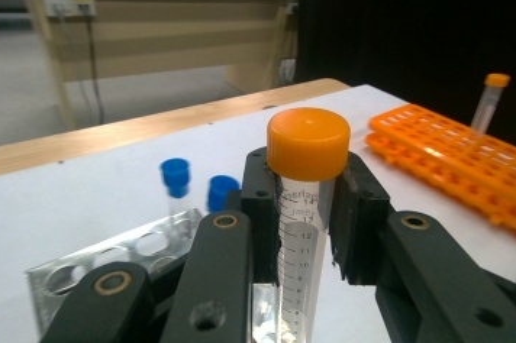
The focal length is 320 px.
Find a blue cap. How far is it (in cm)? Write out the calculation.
Pixel: (174, 167)
Opposite edges: (173, 158), (178, 197)
Size in the image = sqrt((178 - 173)**2 + (197 - 158)**2) = 39 px
Physical size ~ 2.2 cm
Depth = focal length * physical size / size in the image = 320 * 2.2 / 39 = 18.1 cm
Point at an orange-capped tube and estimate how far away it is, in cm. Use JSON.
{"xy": [321, 136], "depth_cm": 8.4}
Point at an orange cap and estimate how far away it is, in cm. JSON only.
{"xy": [296, 161], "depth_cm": 8.6}
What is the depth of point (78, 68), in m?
1.362
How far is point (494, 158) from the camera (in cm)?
38.6
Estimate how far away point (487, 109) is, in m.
0.400
